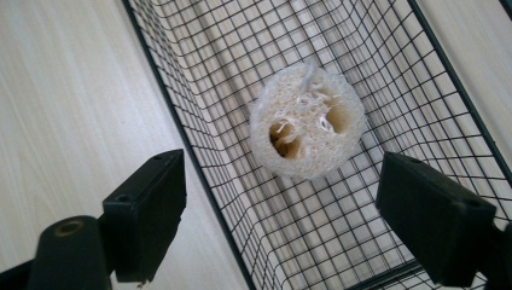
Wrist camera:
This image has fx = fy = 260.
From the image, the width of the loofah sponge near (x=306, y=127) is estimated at 0.059 m.
